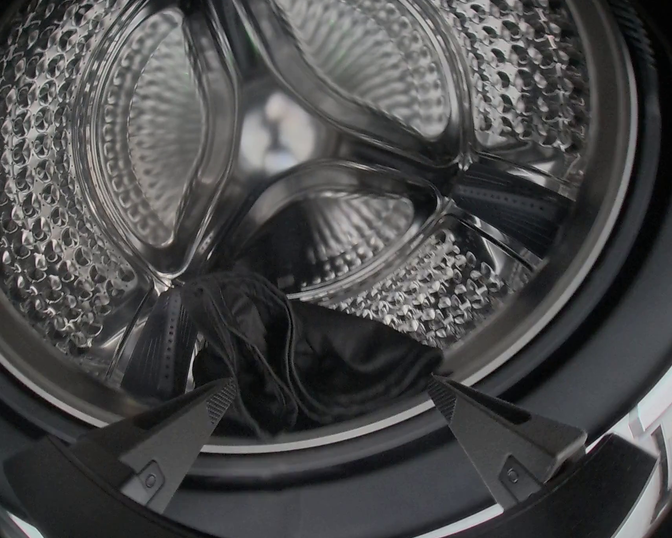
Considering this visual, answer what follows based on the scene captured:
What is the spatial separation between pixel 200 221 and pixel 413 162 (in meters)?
0.272

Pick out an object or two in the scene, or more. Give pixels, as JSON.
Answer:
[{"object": "black garment", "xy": [321, 361]}]

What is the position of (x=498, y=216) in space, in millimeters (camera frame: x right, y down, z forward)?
(181, -60, 189)

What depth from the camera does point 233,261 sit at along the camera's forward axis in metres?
0.254

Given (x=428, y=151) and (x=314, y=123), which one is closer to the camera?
(x=314, y=123)

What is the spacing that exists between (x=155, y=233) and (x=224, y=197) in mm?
119

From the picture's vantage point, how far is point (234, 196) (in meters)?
0.196

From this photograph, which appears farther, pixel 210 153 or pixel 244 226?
pixel 244 226

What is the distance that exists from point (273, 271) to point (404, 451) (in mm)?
263

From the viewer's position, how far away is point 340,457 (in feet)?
0.314

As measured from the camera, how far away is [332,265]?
0.321 meters

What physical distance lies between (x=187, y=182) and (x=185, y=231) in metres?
0.064

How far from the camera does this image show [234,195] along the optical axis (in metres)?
0.196

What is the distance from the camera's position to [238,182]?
7.41 inches

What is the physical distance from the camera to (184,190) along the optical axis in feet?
0.600

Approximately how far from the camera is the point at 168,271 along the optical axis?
0.235 metres

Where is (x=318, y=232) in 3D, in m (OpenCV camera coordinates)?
(-0.024, -0.049, 0.274)
